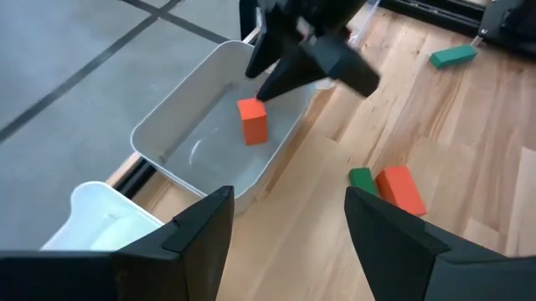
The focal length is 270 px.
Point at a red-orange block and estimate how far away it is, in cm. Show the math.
Location: (249, 105)
Edge pixels: (242, 123), (266, 118)
Apparent span = √((266 − 242)² + (123 − 118)²) = 25 px
True span ≈ 2.9 cm
Depth = focal length × true span ÷ apparent span = 270 × 2.9 ÷ 25 = 31.3 cm
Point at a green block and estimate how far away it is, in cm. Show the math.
Location: (455, 55)
Edge pixels: (431, 62), (475, 50)
Apparent span = √((475 − 431)² + (62 − 50)²) = 46 px
True span ≈ 7.8 cm
Depth = focal length × true span ÷ apparent span = 270 × 7.8 ÷ 46 = 45.8 cm
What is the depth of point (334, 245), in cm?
30.1
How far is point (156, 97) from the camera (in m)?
1.458
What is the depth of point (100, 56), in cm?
161.7
